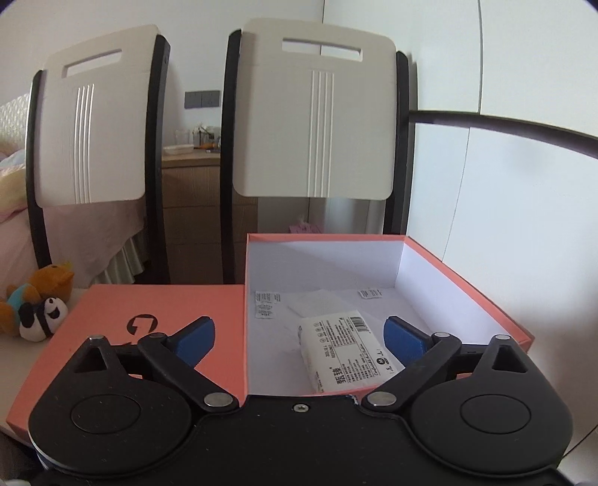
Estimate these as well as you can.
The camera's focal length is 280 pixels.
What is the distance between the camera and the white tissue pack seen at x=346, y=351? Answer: 29.3cm
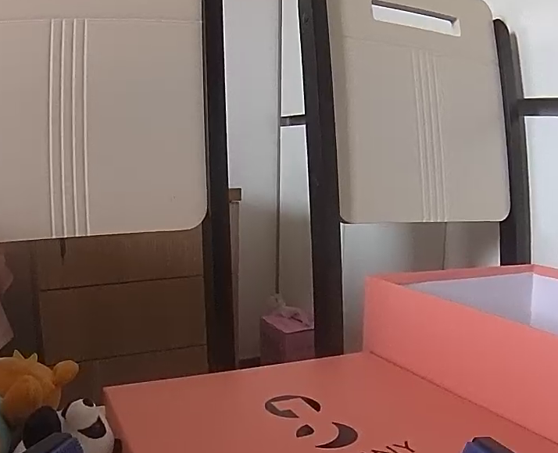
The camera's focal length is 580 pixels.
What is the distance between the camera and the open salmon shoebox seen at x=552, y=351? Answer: 41.0cm
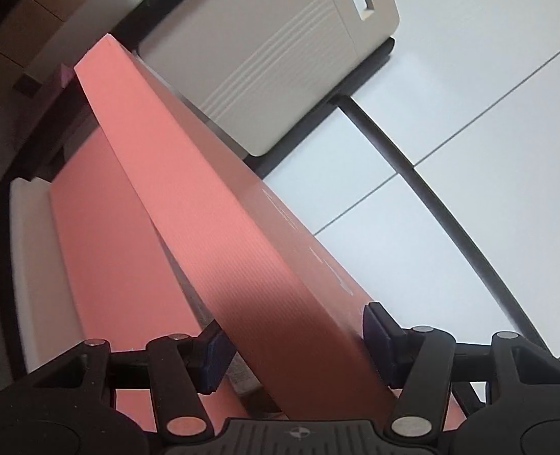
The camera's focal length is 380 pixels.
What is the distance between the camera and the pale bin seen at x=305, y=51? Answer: 48.5cm
